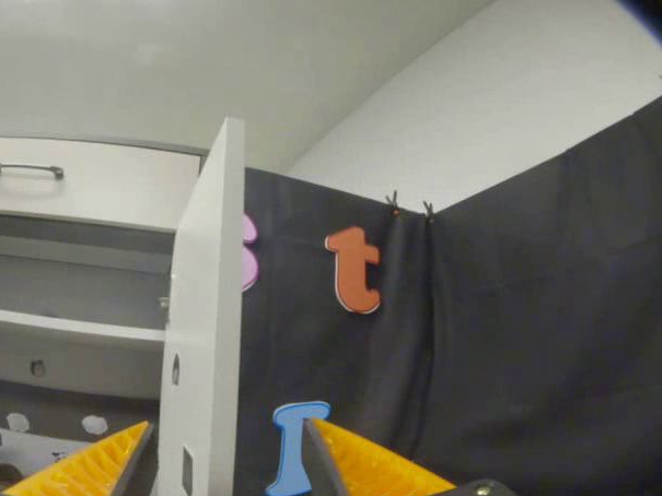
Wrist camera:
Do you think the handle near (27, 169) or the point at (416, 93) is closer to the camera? the handle near (27, 169)
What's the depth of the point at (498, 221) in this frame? 0.91 meters
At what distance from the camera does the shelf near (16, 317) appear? 0.29 meters
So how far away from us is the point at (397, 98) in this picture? 1.61 meters
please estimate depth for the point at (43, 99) 1.23 meters
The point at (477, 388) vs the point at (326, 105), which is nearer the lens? the point at (477, 388)
